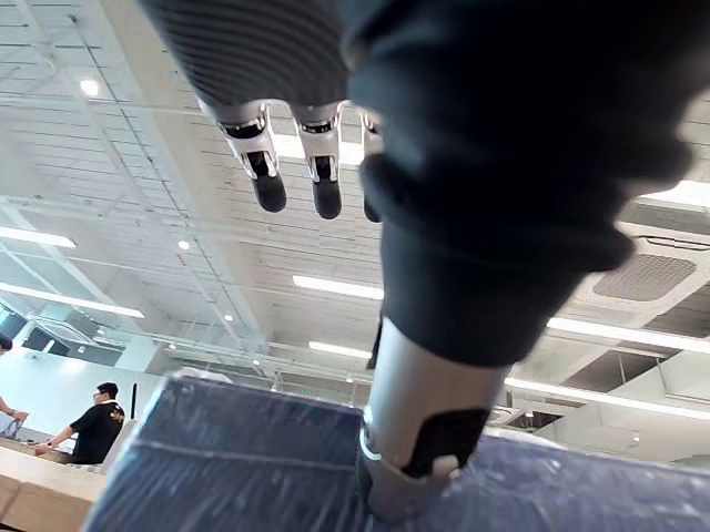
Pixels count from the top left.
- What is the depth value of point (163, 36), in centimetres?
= 6.6
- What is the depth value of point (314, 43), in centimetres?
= 6.9
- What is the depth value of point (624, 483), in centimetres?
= 8.0
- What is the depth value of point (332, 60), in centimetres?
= 7.5
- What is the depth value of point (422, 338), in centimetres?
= 6.2
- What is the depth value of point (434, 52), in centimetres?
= 4.1
